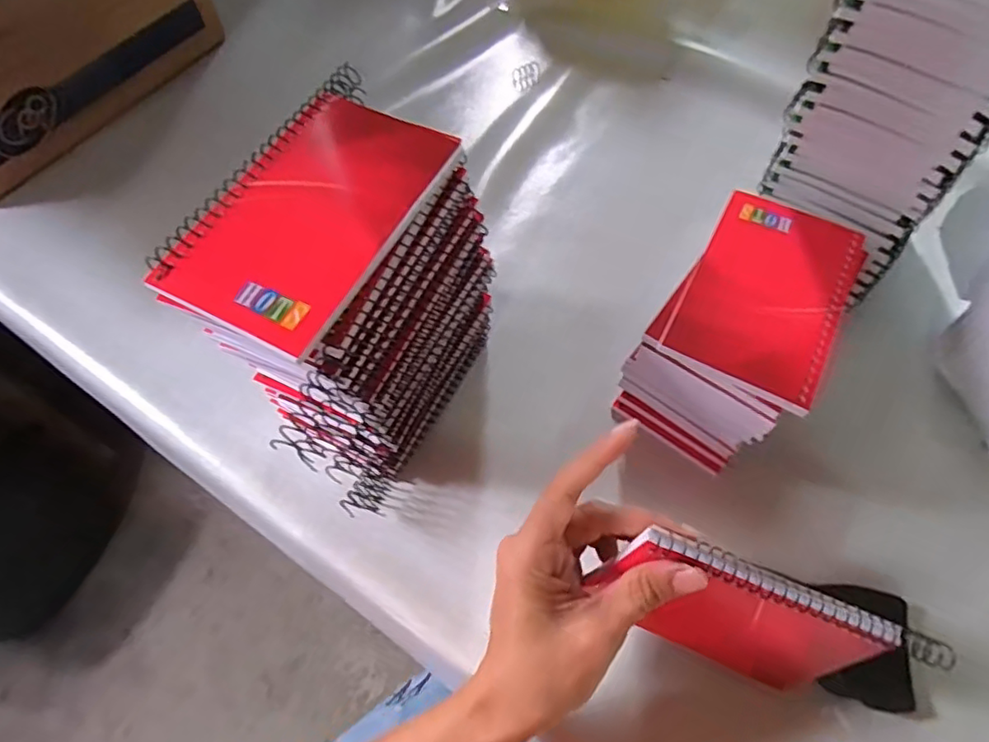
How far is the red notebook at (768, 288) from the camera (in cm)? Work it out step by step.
Endpoints: (799, 211), (722, 382)
True size ~ 10.6 cm
Size in the image = sqrt((799 - 722)**2 + (382 - 211)**2) = 188 px
Focal length ~ 600 px
Distance from the camera = focal length * true size / size in the image = 600 * 10.6 / 188 = 33.8 cm
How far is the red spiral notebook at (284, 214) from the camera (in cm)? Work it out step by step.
Endpoints: (354, 69), (176, 302)
True size ~ 13.4 cm
Size in the image = sqrt((354 - 176)**2 + (302 - 69)**2) = 293 px
Distance from the camera = focal length * true size / size in the image = 600 * 13.4 / 293 = 27.4 cm
